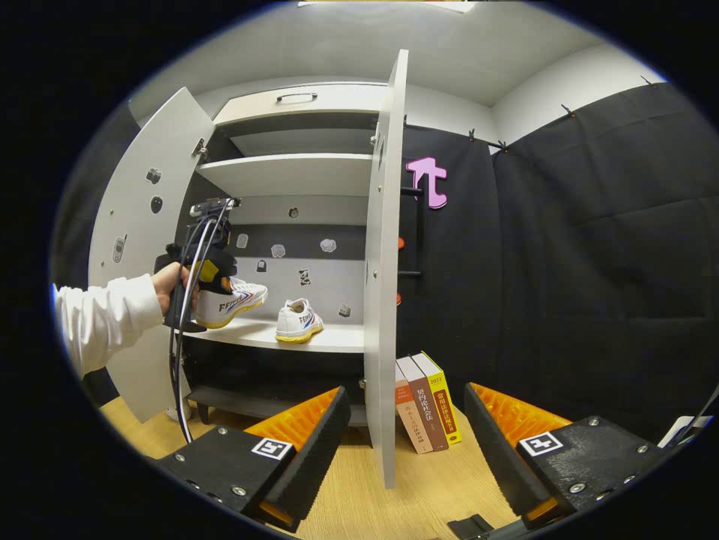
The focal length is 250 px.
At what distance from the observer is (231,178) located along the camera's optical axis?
57.5 centimetres

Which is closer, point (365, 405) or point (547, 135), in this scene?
point (365, 405)

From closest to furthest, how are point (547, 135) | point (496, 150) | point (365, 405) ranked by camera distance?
point (365, 405), point (547, 135), point (496, 150)

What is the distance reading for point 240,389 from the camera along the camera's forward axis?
1.610ft

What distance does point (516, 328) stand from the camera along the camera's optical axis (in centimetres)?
80.6

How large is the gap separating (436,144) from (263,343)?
45.97 inches

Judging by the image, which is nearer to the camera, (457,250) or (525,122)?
(457,250)

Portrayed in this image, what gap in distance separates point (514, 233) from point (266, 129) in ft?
3.463

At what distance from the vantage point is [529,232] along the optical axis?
0.795 metres

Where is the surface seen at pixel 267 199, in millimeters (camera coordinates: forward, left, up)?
(770, 331, 278)

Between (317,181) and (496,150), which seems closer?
(317,181)

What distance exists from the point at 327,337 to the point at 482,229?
2.673 ft

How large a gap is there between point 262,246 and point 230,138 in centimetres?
43.6

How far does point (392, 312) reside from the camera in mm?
206

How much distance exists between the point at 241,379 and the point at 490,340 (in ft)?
3.121

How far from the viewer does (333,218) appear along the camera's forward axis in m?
0.775

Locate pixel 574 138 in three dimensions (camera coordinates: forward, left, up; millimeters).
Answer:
(513, -805, 622)

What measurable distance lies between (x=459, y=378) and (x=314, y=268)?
0.766 m

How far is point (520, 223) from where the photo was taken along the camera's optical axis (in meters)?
0.840

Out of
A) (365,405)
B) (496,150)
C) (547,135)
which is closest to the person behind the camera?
(365,405)

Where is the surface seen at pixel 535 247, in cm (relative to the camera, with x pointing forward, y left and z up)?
(75.7, -68.8, 11.0)

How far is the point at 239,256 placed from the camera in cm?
75.5

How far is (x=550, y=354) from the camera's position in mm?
615
